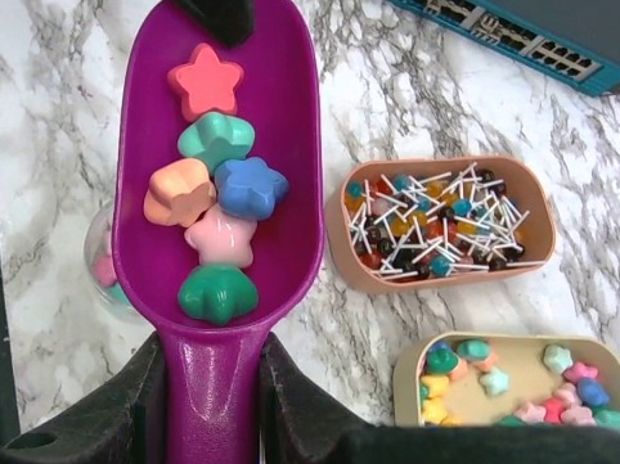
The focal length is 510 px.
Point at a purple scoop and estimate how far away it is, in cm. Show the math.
Position in the image: (212, 433)
Edge pixels: (120, 282), (311, 282)
Size in pixels = 311 - 120 = 191 px
Actual size: about 4.9 cm
Depth = focal length * actual size / size in pixels = 510 * 4.9 / 191 = 13.1 cm
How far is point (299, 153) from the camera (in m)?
0.151
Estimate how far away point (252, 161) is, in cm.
15.8
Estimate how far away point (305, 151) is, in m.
0.147
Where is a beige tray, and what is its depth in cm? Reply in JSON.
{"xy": [535, 382], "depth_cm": 42.0}
